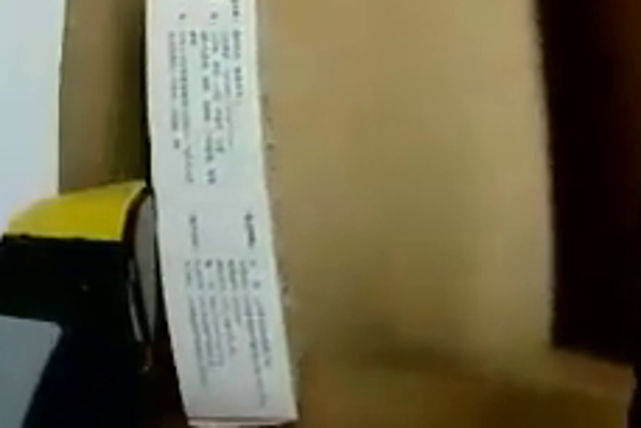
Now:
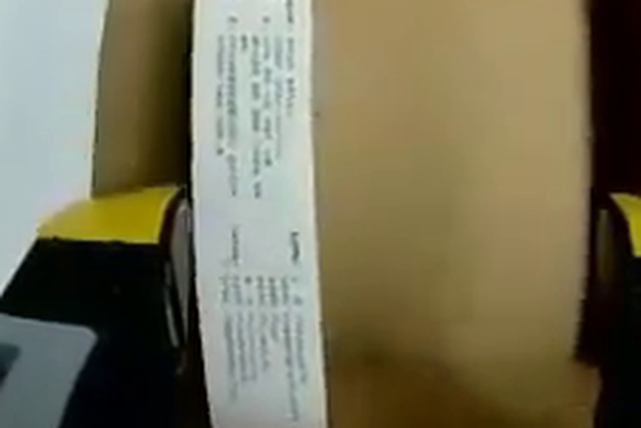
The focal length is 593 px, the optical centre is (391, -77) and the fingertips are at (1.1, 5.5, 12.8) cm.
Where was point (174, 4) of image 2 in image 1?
[129, 9]
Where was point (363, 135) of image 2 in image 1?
[317, 126]
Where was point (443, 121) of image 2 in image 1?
[396, 110]
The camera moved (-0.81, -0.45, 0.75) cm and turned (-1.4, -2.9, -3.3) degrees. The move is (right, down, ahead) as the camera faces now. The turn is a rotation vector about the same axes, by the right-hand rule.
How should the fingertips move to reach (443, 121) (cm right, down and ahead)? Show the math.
Match in image 1: (396, 110)
Lens distortion: too large to triangulate
Estimated depth ~ 18.2 cm
Right of the camera ~ 1.7 cm
Down from the camera ~ 6.3 cm
From the fingertips = (right, down, depth) - fingertips = (1.7, 6.3, 18.2) - (1.1, 5.5, 12.8) = (0.6, 0.8, 5.4) cm
Is that point where the fingertips would close? no
